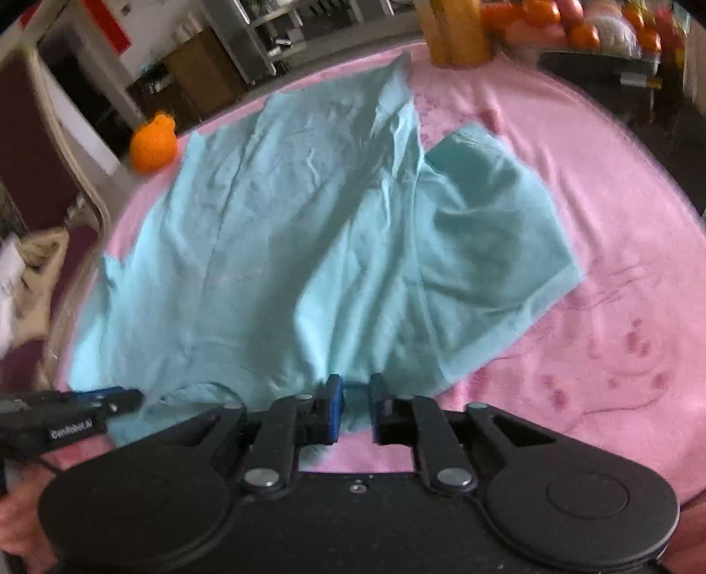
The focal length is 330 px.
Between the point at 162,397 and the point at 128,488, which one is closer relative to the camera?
the point at 128,488

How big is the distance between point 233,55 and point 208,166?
2.081 meters

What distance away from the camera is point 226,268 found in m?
0.255

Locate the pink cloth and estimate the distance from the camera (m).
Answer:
(618, 265), 0.145 m

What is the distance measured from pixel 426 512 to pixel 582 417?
0.379ft

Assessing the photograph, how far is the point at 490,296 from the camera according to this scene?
158 mm

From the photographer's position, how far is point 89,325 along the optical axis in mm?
301

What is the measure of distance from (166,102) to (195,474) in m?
2.684

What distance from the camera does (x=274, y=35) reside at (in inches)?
63.86

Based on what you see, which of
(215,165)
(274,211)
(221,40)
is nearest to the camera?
(274,211)

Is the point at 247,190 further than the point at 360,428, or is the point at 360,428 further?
the point at 247,190

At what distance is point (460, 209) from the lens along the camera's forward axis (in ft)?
0.621

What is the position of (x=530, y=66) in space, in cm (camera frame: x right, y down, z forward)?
(19.9, -27.8, 26.9)

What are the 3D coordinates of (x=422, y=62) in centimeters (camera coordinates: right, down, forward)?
(8.8, -34.2, 36.4)

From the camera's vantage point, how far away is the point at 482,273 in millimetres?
165

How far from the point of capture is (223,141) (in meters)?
0.429

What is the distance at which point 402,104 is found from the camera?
28.7cm

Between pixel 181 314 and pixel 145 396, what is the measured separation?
76 mm
